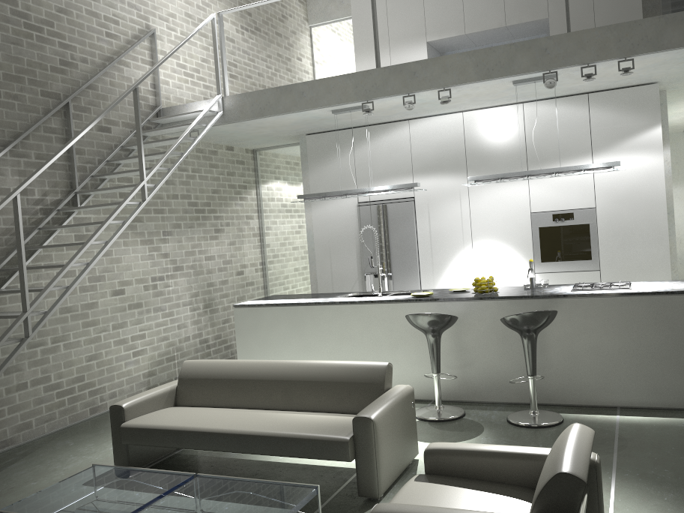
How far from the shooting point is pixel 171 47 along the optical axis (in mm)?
8188

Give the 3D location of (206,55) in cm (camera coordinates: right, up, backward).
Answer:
(-182, 269, -886)

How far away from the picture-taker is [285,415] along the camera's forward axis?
4704 mm

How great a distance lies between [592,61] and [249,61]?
5485mm

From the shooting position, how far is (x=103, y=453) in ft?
17.9

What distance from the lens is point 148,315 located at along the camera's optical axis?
753 centimetres

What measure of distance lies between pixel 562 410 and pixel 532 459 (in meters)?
2.75

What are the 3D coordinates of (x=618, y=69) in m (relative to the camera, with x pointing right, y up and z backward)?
(2.44, 1.65, -5.89)

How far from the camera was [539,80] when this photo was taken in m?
6.38

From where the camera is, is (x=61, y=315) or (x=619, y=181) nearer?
(x=61, y=315)

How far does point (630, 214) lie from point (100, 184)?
18.6ft

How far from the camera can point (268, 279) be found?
988cm

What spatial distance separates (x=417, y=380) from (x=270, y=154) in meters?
4.66

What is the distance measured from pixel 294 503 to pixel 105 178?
456 cm

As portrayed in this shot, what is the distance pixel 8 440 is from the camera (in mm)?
5774

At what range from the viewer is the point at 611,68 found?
627 cm

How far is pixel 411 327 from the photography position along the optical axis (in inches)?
250

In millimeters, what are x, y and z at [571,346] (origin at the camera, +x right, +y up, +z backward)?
(1988, -780, -5787)

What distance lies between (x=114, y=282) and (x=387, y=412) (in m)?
3.98

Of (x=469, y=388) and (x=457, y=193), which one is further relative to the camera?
(x=457, y=193)

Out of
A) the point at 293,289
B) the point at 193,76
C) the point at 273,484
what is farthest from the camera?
the point at 293,289

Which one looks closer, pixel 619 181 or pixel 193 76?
pixel 619 181

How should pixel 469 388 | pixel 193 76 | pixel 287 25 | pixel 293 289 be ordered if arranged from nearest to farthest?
pixel 469 388 → pixel 193 76 → pixel 293 289 → pixel 287 25
